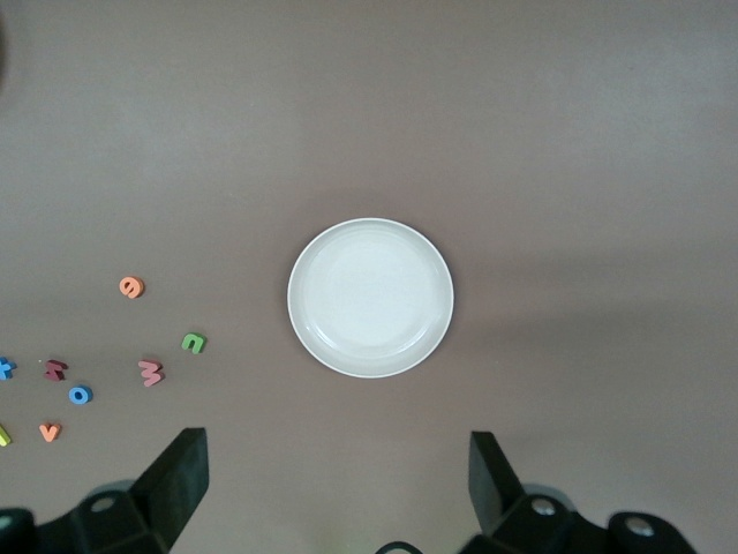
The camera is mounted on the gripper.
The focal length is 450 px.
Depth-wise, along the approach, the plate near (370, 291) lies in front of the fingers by 15.4 inches.
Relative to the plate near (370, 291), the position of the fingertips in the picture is lower.
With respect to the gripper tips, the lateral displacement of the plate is 0.5 inches to the right.
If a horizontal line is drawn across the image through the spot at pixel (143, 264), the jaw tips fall below it.
